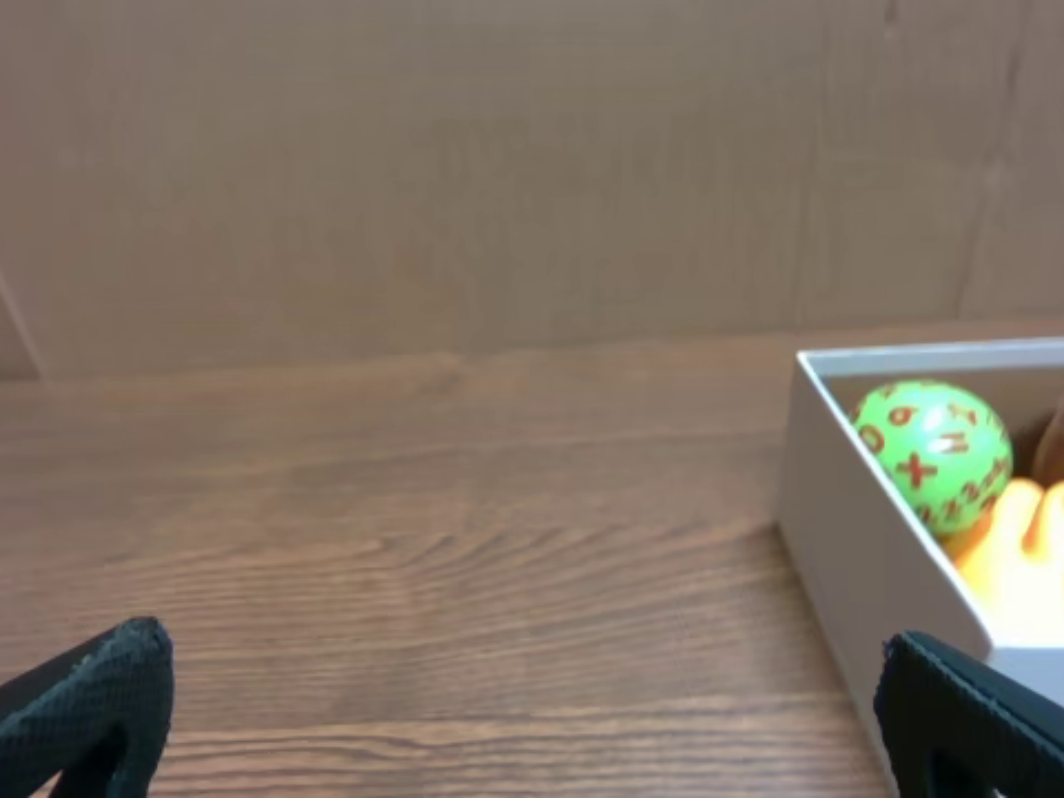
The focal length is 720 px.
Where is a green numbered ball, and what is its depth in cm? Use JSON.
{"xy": [932, 431], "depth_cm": 28.0}
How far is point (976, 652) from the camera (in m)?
0.203
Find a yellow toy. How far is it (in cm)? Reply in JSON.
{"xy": [1014, 555], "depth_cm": 27.7}
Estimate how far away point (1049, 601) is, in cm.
25.9
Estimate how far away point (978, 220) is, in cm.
58.3
